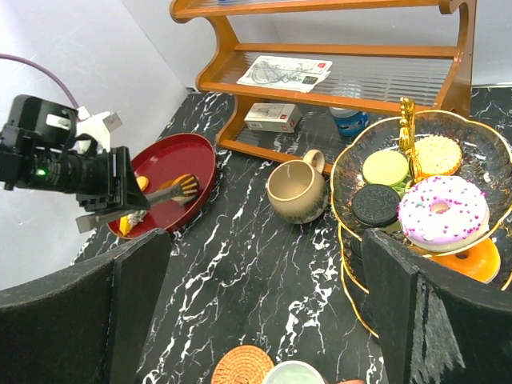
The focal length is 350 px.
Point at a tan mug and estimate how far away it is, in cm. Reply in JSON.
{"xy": [296, 184], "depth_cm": 61.2}
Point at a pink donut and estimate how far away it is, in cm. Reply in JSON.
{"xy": [444, 214], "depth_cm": 26.7}
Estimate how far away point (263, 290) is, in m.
0.579
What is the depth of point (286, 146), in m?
0.756
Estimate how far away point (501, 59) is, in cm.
61.5
